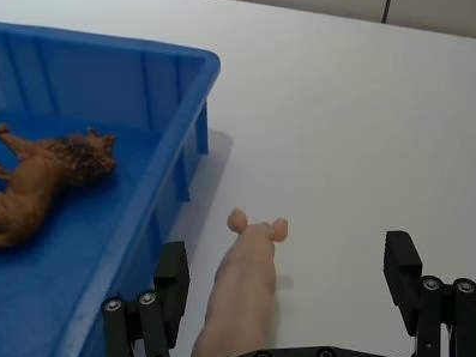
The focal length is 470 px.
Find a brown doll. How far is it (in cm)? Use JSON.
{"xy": [29, 183], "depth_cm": 26.6}
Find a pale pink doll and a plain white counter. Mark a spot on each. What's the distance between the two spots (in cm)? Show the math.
Pale pink doll: at (245, 279), depth: about 20.7 cm
Plain white counter: at (431, 143), depth: about 37.4 cm
Gap in the image plane: about 14.8 cm
Depth gap = 37.4 - 20.7 = 16.7 cm
Distance = sqrt(gap in the image plane^2 + depth gap^2) = sqrt(14.8^2 + 16.7^2) = 22.3 cm
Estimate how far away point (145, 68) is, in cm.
31.7
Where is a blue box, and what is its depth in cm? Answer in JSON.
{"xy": [72, 40], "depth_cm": 31.1}
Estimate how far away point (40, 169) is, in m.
0.273
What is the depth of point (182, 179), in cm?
28.5
